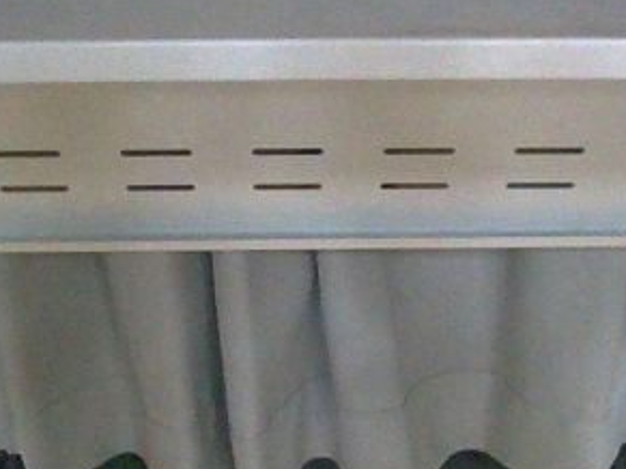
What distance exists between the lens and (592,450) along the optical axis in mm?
709

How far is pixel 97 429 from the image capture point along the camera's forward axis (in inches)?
31.64

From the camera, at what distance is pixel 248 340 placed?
678mm

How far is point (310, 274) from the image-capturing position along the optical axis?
2.362 feet

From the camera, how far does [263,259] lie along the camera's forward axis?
0.67 metres

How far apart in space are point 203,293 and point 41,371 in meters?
0.16

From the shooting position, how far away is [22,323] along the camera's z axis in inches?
27.92

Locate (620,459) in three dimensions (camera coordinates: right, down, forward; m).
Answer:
(0.306, 0.225, 0.861)

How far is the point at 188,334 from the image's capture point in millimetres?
709

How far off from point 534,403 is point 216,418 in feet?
0.91

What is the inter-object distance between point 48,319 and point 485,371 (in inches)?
15.28

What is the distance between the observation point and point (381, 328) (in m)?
0.73

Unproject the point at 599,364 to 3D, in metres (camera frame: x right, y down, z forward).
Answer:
(0.235, 0.108, 0.714)

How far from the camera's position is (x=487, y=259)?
0.74 metres

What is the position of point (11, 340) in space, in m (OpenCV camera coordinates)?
(-0.254, 0.090, 0.706)
